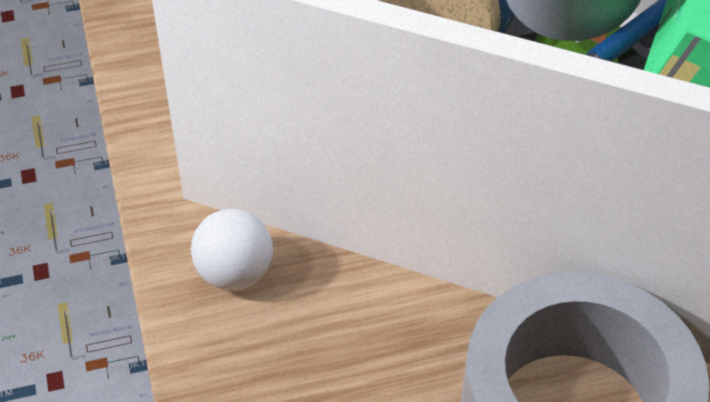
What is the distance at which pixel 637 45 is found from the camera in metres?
0.663

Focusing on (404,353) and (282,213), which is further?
(282,213)

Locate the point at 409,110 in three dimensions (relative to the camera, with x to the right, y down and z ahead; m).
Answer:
(0.026, -0.042, 0.574)

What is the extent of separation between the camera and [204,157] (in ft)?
2.168

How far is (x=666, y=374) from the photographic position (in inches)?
22.61

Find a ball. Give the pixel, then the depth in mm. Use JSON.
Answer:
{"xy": [232, 249], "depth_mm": 626}

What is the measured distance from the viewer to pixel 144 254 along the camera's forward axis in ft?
2.203

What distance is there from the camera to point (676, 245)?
573mm

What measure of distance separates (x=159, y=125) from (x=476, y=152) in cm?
23.5

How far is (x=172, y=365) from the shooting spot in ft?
2.053

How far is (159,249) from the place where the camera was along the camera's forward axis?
673 millimetres

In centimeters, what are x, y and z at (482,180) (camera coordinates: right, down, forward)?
(6.1, -1.0, 59.0)

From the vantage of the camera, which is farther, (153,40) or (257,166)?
(153,40)

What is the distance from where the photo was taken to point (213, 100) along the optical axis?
0.622 metres

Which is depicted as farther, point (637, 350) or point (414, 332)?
point (414, 332)

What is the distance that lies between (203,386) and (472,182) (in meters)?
0.169

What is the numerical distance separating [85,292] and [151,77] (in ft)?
2.979

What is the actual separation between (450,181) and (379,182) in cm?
4.0
